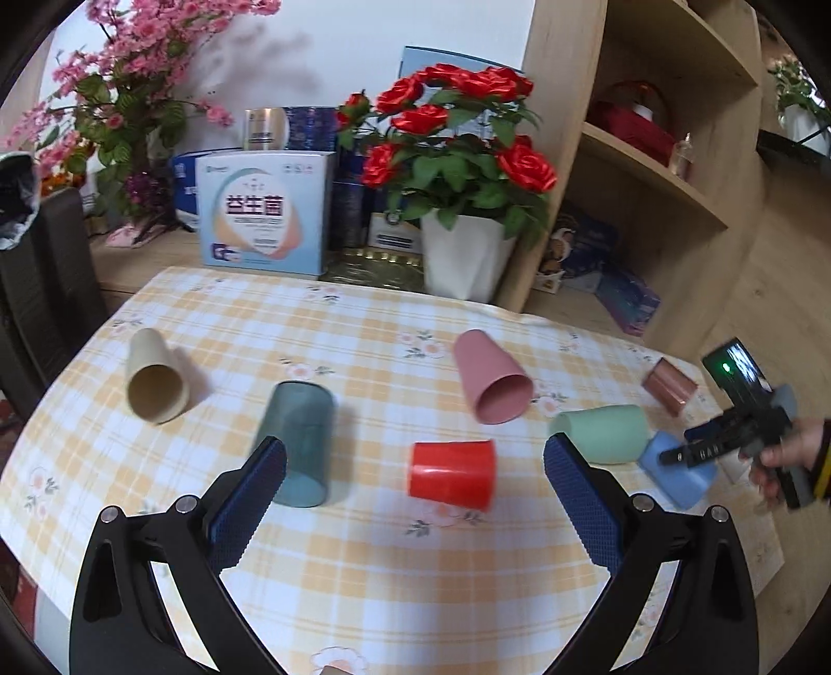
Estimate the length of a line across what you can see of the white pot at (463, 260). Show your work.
Real size ≈ 13.9 cm
Opposite edges: (422, 251), (506, 263)
Size in pixels = √((506 - 422)² + (263 - 251)²) = 85 px
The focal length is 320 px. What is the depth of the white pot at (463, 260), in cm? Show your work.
Depth = focal length × real size / size in pixels = 320 × 13.9 / 85 = 52.3 cm
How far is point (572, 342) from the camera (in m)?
0.51
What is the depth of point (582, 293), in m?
0.77
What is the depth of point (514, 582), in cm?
20.2
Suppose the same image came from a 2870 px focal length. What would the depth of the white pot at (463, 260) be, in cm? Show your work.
Depth = focal length × real size / size in pixels = 2870 × 13.9 / 85 = 469.3 cm
